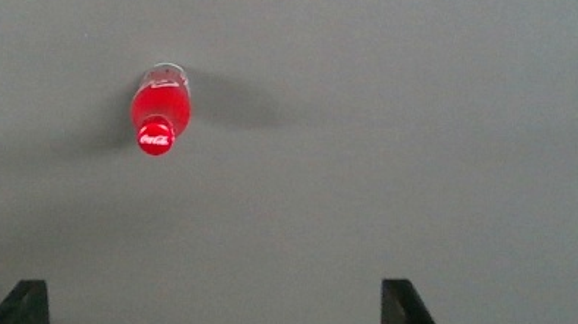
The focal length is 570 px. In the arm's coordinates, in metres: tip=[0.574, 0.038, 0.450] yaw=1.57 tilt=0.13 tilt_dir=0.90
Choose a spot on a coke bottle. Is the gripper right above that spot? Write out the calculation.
Coke bottle: pixel (160, 109)
Going straight down, the gripper lands at: (192, 57)
Offset right in the image ≈ -0.027 m
Offset up in the image ≈ -0.020 m
Image right, in the arm's axes = (cos(yaw), sin(yaw)) = (cos(1.57), sin(1.57)) = (0.001, 1.000)
Image up, in the arm's axes = (-sin(yaw), cos(yaw)) = (-1.000, 0.001)
Move = offset right * image right + offset up * image up = -0.027 * (0.001, 1.000) + (-0.020) * (-1.000, 0.001) = (0.020, -0.027) m
Target = tip + move = (0.574, 0.038) + (0.020, -0.027) = (0.594, 0.011) m
Distance to move = sqrt(0.020^2 + (-0.027)^2) = 0.034 m
Lined up (within 0.02 m)? 0.034 >= 0.02, so no
